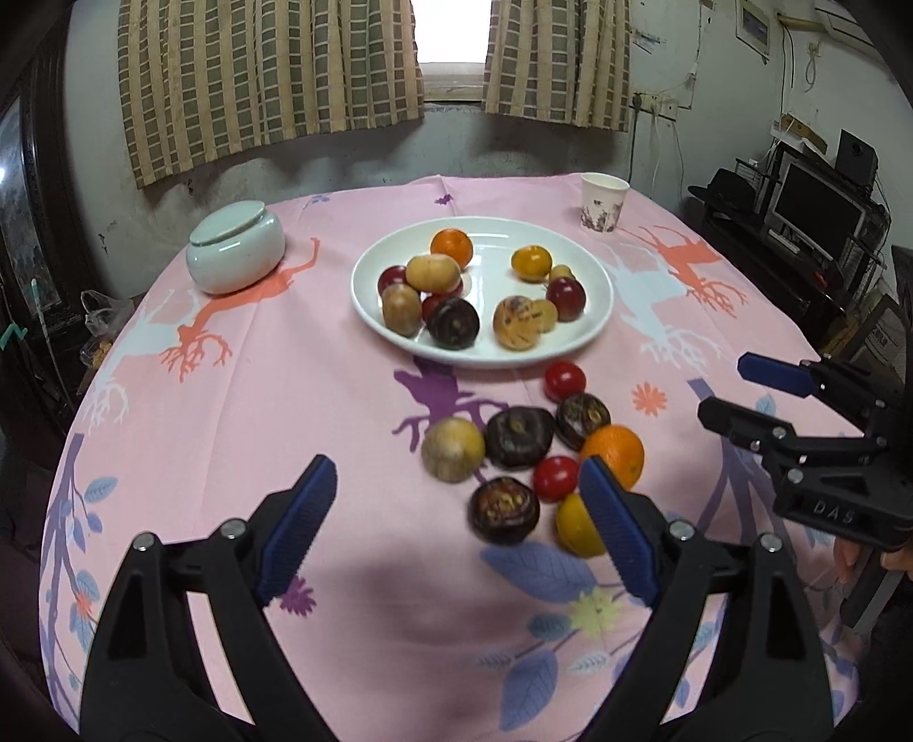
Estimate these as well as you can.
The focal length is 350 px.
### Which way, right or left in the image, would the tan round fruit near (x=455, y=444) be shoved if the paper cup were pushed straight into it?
Left.

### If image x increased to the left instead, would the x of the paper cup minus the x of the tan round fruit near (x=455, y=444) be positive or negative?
Negative.

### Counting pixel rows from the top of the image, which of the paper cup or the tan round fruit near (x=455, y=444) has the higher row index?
The tan round fruit.

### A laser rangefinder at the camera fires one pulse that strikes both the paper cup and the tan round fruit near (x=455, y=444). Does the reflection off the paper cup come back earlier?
No.

